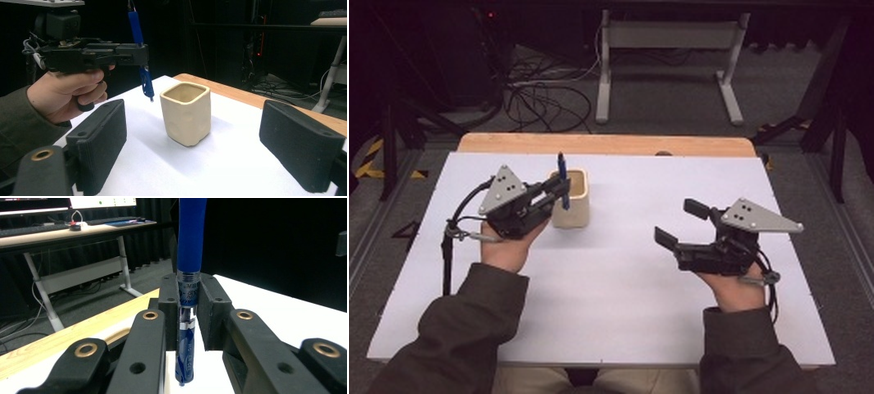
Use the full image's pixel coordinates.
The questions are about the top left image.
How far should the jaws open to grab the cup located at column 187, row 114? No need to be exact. 10 centimetres
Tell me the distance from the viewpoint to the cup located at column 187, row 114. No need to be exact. 32 centimetres
